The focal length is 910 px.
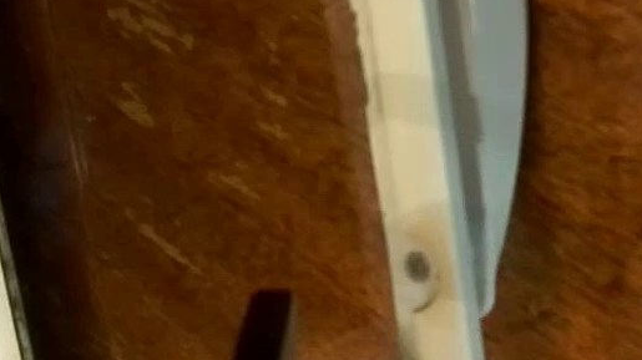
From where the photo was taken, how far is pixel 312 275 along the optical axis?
0.764 feet

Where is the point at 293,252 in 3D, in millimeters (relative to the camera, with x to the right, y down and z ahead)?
(-7, 19, 236)

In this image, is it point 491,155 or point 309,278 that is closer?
point 491,155

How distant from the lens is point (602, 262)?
183mm

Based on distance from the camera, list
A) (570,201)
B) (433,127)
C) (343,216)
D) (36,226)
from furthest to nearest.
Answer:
(36,226) > (343,216) > (570,201) > (433,127)

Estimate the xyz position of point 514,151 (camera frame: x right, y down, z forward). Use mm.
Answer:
(39, -6, 183)

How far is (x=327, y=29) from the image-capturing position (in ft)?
0.709

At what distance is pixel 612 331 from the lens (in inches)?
7.22

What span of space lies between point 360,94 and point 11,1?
136 millimetres

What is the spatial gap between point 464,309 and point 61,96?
0.549ft

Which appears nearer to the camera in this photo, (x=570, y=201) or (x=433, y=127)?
(x=433, y=127)

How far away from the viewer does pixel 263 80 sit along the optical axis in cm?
23.2

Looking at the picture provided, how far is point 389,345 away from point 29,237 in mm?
147

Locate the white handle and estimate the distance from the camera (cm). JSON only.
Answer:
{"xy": [402, 85], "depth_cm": 16.5}

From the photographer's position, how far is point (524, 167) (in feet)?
0.624

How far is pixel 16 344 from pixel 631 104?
0.198 m

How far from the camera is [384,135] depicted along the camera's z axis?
0.169m

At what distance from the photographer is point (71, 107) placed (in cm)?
28.3
